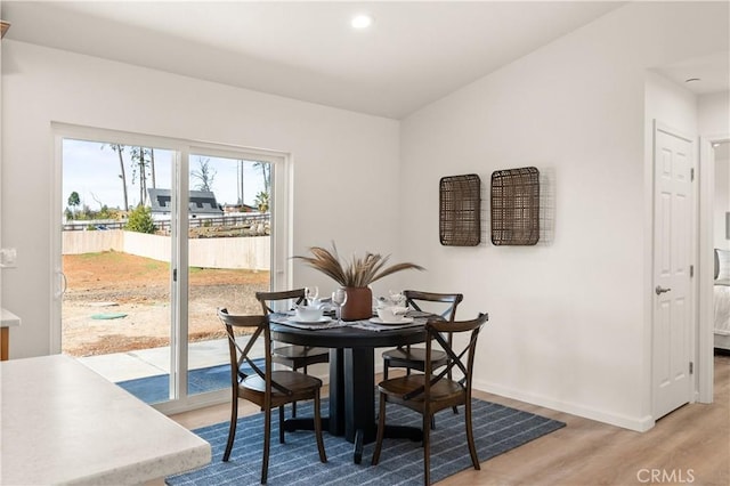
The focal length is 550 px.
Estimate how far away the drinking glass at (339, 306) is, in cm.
337.9
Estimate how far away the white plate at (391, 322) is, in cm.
326.2
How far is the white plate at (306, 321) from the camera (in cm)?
325.3
